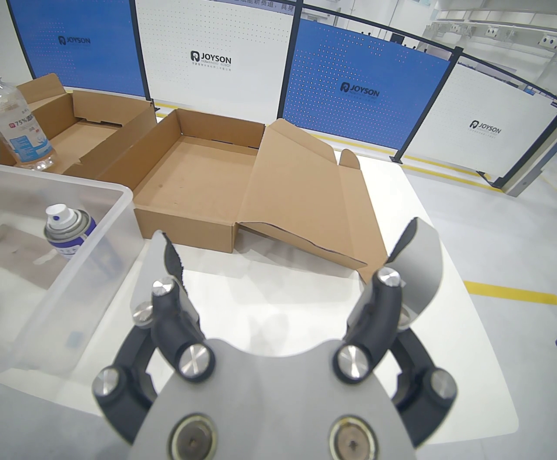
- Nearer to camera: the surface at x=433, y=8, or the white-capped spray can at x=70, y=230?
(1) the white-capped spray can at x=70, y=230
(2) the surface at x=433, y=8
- 1
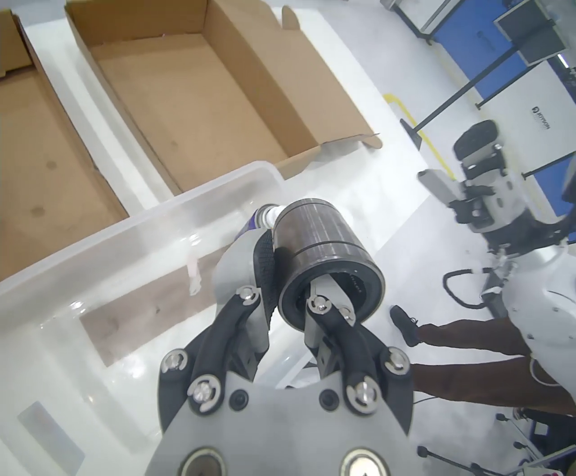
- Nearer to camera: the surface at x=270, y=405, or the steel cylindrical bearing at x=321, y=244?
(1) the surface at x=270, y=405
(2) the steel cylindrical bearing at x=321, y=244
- 1
